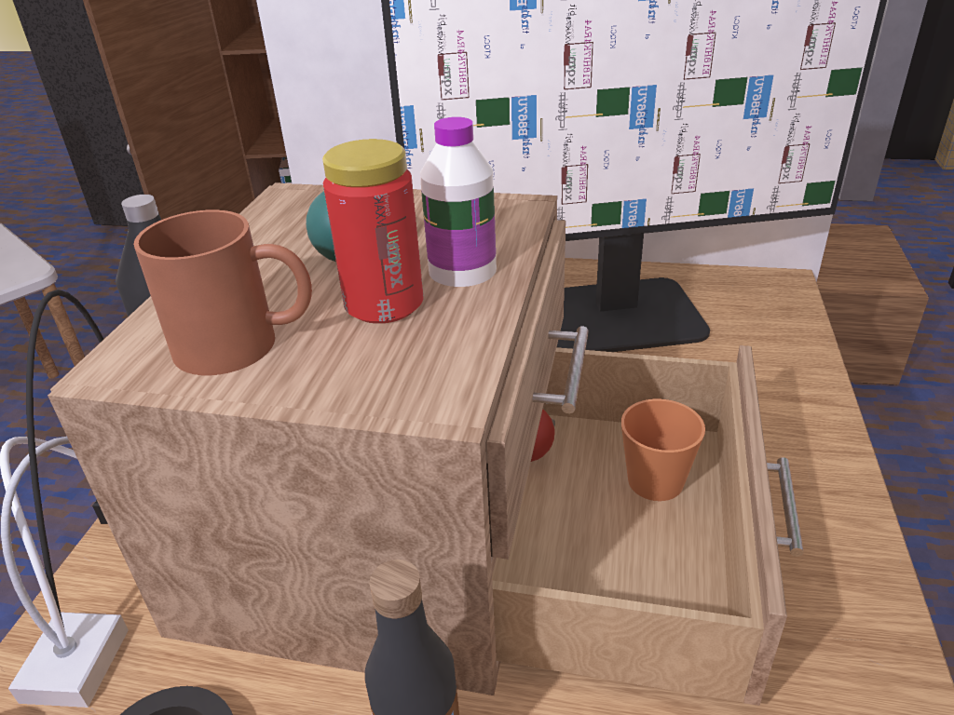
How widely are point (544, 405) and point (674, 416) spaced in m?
0.164

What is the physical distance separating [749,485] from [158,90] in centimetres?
152.9

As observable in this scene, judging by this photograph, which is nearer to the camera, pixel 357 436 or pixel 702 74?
pixel 357 436

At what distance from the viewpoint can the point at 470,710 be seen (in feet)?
2.065

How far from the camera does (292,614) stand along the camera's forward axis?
24.93 inches

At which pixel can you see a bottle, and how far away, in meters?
(406, 650), 0.472 meters

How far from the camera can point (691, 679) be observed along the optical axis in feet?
1.992

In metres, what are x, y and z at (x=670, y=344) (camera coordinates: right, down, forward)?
(0.263, -0.017, 1.038)

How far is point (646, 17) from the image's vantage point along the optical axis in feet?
2.846

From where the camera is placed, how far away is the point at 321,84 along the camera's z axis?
1.166 m

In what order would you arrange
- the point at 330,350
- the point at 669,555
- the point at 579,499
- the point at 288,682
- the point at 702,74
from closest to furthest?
the point at 330,350
the point at 288,682
the point at 669,555
the point at 579,499
the point at 702,74

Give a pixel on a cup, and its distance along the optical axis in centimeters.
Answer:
(660, 433), 81.2 centimeters

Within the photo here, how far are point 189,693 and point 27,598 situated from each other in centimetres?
15.2

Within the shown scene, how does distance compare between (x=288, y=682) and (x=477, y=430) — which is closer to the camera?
(x=477, y=430)

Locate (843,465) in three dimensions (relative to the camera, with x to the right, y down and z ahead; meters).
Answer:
(0.403, 0.119, 0.840)

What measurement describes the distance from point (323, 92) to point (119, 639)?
0.824 meters

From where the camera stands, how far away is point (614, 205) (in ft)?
3.271

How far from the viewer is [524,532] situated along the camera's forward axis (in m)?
0.760

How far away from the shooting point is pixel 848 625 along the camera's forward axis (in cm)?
67.9
